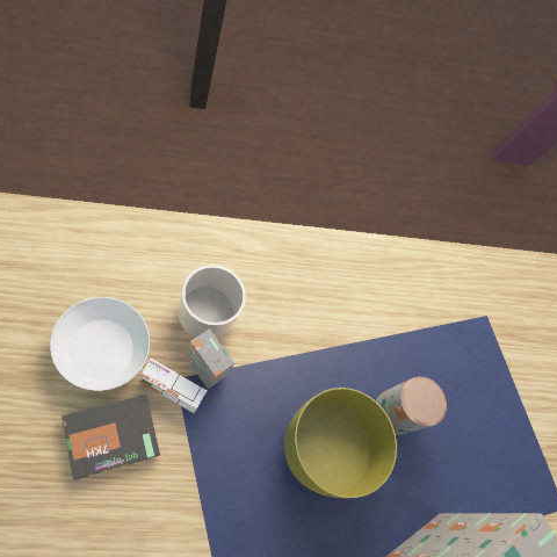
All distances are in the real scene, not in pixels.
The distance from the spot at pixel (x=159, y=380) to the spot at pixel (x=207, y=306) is 0.159 m.
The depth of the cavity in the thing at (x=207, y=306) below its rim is 0.083 m.
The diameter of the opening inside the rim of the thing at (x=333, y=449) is 0.151 m.
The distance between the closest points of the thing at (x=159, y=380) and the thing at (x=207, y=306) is 0.076 m.
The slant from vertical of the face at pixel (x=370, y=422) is 6°.
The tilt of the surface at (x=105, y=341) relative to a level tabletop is 0°.
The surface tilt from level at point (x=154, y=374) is 0°.
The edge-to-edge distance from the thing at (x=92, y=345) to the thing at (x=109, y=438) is 0.023 m.
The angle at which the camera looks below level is 63°.
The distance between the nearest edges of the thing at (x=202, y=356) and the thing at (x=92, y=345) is 0.058 m.
